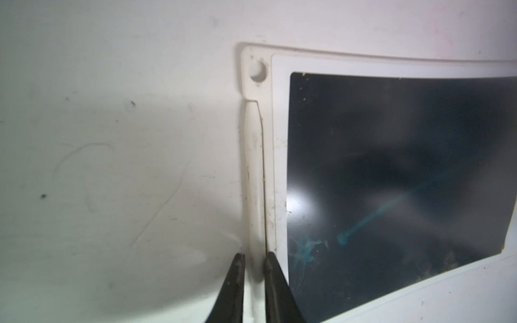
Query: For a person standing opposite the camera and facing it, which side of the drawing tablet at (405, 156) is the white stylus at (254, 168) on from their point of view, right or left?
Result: right
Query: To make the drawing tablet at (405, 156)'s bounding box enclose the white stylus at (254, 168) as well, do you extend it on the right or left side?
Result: left
